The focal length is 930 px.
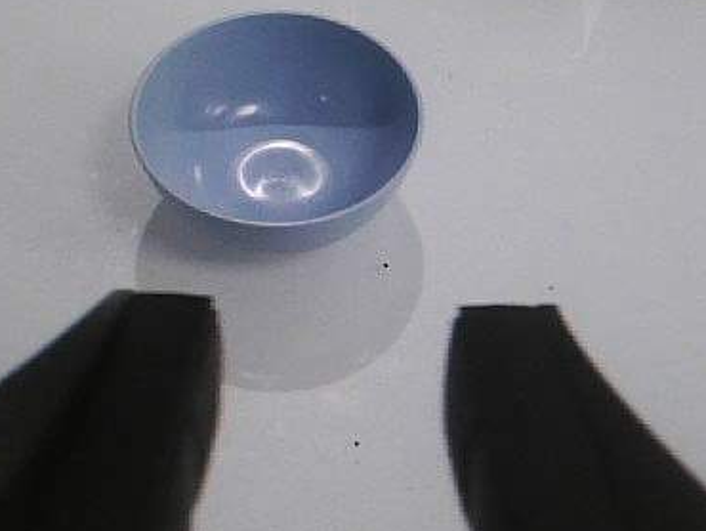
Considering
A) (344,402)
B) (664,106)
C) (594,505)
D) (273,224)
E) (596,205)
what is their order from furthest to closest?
(664,106) > (596,205) > (344,402) > (273,224) > (594,505)

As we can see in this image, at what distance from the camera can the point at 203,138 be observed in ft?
1.525

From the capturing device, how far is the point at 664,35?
0.542m

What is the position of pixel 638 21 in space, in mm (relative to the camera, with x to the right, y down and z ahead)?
(170, -145, 547)

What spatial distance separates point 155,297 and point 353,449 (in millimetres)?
292

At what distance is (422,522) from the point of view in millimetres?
383

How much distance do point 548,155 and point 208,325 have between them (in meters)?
0.400

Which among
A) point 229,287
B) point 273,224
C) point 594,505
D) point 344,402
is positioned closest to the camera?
point 594,505

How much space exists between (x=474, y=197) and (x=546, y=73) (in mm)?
101

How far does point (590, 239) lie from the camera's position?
0.459 metres

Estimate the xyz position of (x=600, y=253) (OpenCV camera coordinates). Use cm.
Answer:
(11.9, -0.6, 45.4)

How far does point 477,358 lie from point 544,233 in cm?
36.6

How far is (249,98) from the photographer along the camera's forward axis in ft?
1.559

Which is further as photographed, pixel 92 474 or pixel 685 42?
pixel 685 42

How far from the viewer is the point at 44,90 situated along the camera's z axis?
0.500 meters

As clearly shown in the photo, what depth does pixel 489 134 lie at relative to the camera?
494 millimetres

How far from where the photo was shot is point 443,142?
1.606 feet

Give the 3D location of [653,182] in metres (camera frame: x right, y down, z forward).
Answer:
(0.154, -0.043, 0.480)

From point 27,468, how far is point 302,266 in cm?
36.1

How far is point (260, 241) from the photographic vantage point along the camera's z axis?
40.0 cm

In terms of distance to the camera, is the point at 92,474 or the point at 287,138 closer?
the point at 92,474

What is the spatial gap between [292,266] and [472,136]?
0.408ft

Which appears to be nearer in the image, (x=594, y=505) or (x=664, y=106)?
(x=594, y=505)
